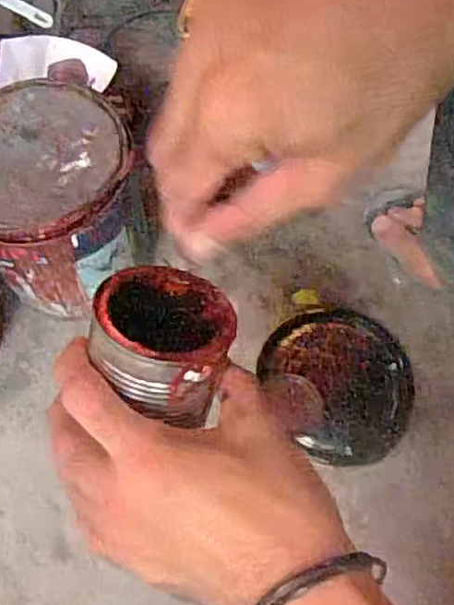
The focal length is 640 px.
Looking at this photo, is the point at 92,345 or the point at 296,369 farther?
the point at 296,369

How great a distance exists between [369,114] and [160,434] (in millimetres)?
167

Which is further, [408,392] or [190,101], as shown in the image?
[408,392]

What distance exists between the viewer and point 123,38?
798 mm

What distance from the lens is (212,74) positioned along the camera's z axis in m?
0.22

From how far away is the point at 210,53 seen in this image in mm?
223

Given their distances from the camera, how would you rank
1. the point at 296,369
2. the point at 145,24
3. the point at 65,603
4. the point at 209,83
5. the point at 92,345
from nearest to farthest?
the point at 209,83 < the point at 92,345 < the point at 65,603 < the point at 296,369 < the point at 145,24

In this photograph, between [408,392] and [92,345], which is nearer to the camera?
[92,345]

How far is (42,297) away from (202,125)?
40.9 cm

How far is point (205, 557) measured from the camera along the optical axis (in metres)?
0.28

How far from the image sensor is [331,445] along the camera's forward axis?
634 millimetres

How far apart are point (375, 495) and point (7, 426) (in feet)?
1.15

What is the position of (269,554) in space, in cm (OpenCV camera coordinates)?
(1.6, 10.0, 27.5)

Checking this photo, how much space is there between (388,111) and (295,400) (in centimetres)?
44.3

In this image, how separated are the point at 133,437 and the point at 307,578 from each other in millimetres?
90

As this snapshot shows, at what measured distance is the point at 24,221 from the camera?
0.48 metres

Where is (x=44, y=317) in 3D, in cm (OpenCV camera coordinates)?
(-19.2, 1.4, 65.8)

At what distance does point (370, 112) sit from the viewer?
0.23m

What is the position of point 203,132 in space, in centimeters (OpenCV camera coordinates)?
(-0.9, -6.4, 23.1)

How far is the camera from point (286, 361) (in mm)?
658

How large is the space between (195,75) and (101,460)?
179 millimetres

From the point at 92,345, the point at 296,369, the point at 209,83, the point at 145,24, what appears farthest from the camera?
the point at 145,24

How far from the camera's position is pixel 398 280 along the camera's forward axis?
0.69 metres
